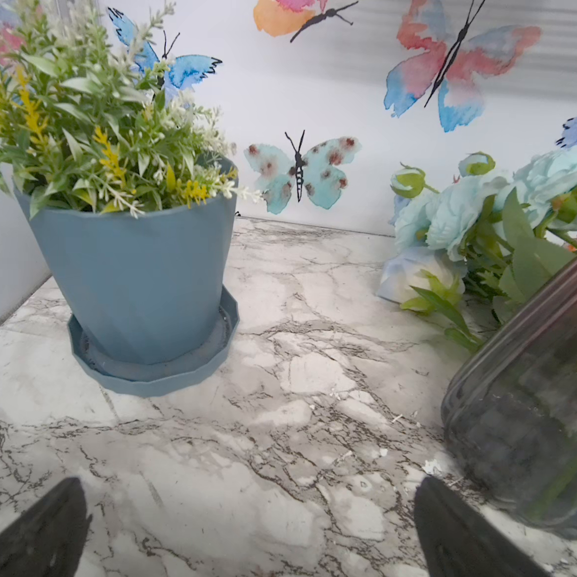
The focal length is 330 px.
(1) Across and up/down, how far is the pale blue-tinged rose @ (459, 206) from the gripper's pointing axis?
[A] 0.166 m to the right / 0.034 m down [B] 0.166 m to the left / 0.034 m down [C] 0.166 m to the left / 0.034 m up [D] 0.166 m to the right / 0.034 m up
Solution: D
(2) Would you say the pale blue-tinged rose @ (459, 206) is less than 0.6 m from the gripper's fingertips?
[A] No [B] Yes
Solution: B
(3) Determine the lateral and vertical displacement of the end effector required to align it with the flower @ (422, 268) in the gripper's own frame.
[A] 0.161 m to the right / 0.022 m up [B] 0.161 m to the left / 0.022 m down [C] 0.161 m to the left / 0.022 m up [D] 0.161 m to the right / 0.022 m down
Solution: D
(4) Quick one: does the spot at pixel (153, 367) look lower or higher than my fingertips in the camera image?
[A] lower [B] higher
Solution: B
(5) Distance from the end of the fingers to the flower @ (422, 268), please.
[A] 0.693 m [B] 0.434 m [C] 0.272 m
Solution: C
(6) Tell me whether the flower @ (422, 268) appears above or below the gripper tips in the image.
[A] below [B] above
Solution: B
